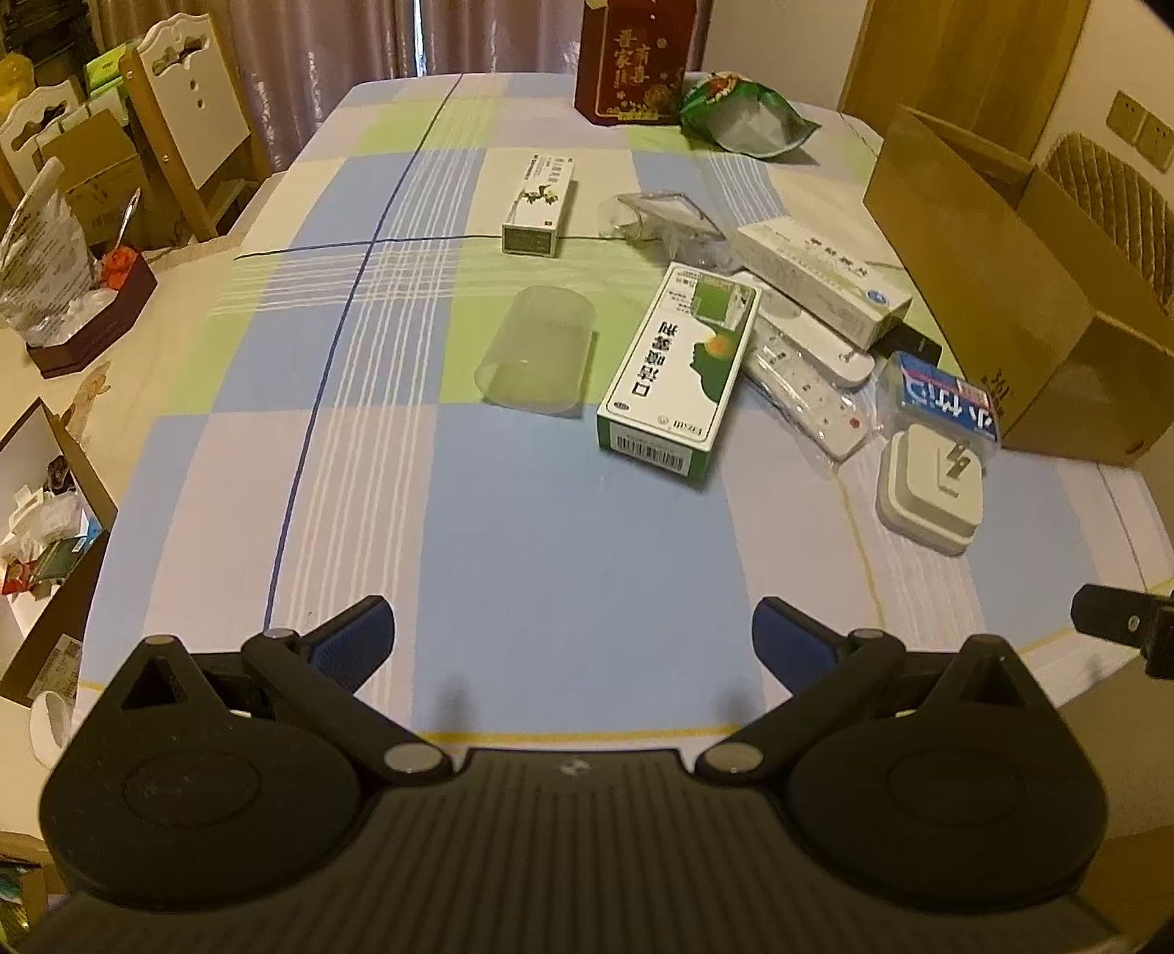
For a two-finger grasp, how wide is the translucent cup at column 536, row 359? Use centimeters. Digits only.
4.9
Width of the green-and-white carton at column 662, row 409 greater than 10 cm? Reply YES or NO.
NO
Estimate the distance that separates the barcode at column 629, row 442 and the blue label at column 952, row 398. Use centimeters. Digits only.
20.1
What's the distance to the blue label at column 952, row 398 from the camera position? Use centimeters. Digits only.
26.6
